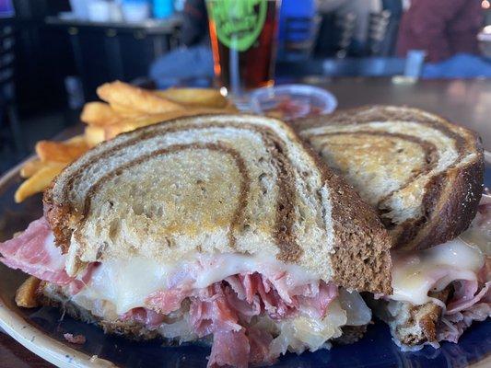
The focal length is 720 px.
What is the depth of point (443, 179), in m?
0.26
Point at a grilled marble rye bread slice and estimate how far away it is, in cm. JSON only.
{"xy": [218, 201], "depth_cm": 25.5}
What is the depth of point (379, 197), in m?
0.27
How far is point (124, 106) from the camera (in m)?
0.35
